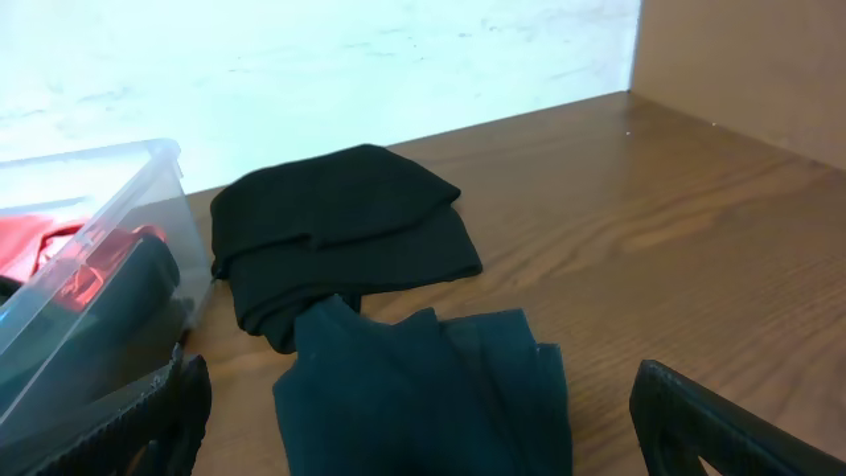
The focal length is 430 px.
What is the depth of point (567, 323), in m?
0.297
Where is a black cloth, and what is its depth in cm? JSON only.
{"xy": [337, 225], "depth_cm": 37.5}
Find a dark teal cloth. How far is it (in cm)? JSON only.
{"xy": [423, 398], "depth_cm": 23.5}
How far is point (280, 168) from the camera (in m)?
0.450
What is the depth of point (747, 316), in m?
0.281
